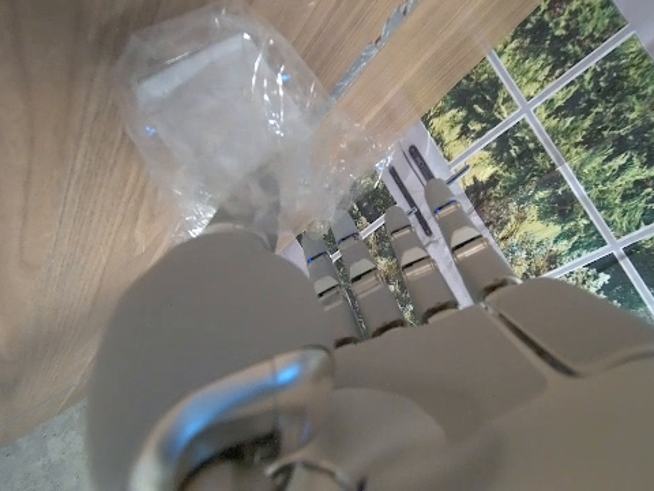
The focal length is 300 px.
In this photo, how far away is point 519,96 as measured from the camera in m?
0.382

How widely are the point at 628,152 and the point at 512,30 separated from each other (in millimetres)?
194

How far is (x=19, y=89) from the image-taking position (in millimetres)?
108

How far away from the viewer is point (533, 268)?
41.3 centimetres

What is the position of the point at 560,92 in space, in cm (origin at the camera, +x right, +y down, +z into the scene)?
(29.1, -17.5, 35.7)

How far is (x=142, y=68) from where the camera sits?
0.125 m

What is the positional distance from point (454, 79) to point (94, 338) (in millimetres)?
543

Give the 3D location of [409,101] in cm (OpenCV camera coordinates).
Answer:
(9.9, -15.7, 35.8)

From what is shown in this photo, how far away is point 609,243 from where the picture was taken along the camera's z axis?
360mm

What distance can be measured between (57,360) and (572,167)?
2.152 feet

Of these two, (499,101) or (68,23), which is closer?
(68,23)

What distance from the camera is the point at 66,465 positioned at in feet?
2.127

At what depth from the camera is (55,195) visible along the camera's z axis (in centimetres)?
15.7

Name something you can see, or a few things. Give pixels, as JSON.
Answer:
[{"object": "small box", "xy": [200, 82]}, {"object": "plastic wrap", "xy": [229, 116]}]

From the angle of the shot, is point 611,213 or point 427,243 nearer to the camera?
point 611,213

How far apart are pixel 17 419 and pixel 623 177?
89.1 centimetres

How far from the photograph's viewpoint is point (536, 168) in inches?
15.18
